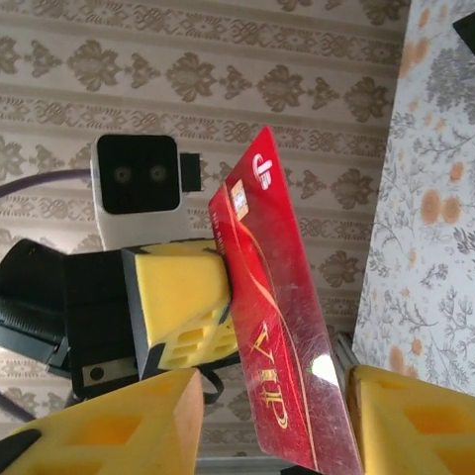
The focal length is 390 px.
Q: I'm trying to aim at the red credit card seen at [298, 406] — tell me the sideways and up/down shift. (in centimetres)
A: Right by 0.6 centimetres / down by 0.8 centimetres.
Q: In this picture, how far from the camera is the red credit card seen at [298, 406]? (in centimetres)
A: Roughly 9.7 centimetres.
